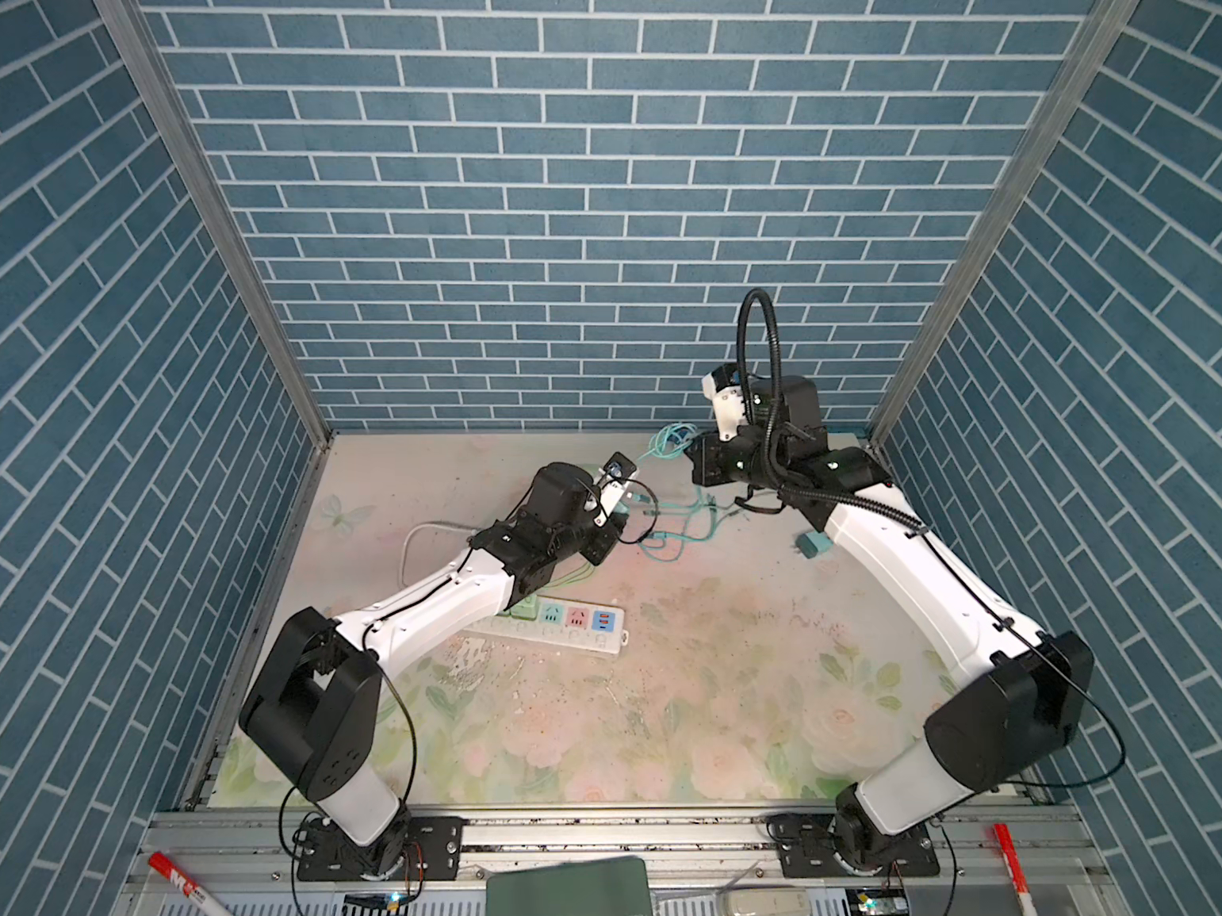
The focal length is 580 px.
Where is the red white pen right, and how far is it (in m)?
(1020, 878), 0.723 m
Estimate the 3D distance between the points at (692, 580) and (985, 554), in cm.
47.3
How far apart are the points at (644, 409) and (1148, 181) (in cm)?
79.3
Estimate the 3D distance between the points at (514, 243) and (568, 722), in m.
0.758
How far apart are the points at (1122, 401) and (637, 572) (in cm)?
69.1
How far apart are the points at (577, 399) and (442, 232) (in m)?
0.424
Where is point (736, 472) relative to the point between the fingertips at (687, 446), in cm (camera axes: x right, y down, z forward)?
3.6, 3.8, -12.1
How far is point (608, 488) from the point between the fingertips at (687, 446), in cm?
15.3
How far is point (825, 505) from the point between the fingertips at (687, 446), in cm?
28.2
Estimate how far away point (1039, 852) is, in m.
0.757
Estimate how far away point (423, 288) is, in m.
1.020
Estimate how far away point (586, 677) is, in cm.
90.3
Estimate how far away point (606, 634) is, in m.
0.918
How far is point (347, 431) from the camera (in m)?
1.286
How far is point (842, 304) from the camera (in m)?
1.049
